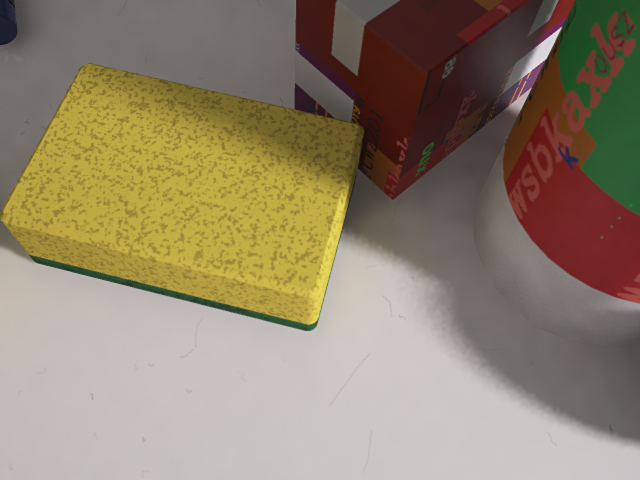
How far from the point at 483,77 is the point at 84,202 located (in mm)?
143

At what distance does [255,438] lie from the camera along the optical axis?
0.706 feet

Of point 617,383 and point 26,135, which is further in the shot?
point 26,135

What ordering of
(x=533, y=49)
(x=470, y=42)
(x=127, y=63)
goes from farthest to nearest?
(x=127, y=63)
(x=533, y=49)
(x=470, y=42)

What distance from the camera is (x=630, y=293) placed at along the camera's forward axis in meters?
0.20

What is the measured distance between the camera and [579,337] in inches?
9.10

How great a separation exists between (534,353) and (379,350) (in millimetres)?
55

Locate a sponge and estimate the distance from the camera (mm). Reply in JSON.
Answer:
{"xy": [189, 194], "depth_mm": 217}

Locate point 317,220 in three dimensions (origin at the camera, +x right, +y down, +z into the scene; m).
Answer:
(-0.001, -0.006, 0.215)

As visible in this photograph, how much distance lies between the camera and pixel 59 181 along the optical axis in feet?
0.71

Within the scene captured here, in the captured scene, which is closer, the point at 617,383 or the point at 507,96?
the point at 617,383

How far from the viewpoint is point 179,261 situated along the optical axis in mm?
207

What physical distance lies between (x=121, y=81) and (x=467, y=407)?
0.551 ft

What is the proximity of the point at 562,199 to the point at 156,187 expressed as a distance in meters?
0.13

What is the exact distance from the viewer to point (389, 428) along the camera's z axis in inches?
8.60

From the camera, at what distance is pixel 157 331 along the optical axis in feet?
0.76

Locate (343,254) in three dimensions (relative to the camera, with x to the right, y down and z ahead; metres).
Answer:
(0.009, 0.005, 0.247)

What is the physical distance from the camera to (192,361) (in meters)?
0.23
